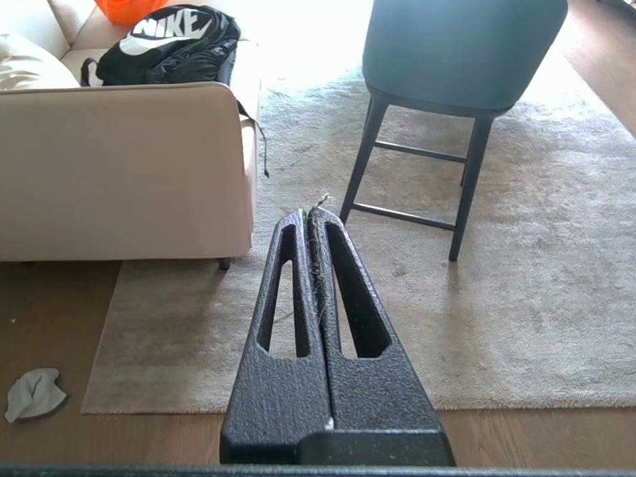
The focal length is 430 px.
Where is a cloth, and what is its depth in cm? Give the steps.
Position in the image: (34, 394)
Opposite edges: (23, 374), (40, 416)
Size in the image = √((40 - 23)² + (416 - 374)²) = 45 px
True size ≈ 11.9 cm
Depth = focal length × true size / size in the image = 430 × 11.9 / 45 = 113.7 cm
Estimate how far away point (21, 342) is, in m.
1.221
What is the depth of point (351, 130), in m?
1.787
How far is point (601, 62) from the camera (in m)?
2.111
